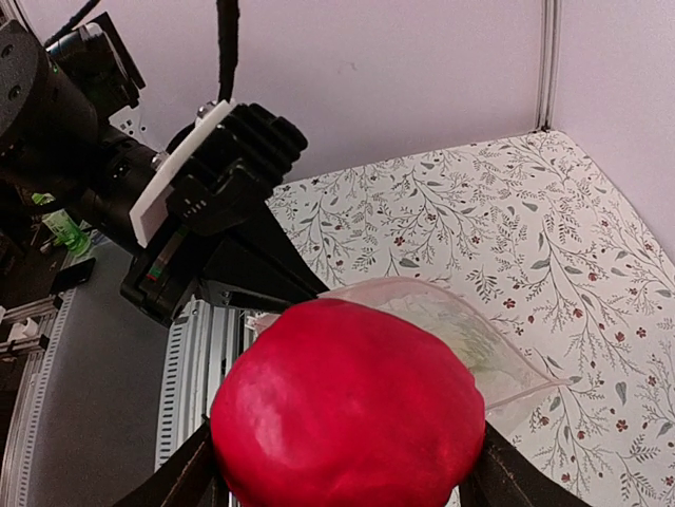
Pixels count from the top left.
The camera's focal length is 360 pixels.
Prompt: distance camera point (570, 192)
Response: Around 22.5 in.

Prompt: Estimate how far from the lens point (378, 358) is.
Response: Around 3.0 in.

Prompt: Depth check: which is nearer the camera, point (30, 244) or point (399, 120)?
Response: Point (399, 120).

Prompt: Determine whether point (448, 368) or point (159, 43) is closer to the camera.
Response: Point (448, 368).

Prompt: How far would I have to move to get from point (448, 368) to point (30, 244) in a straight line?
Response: Around 142.0 in.

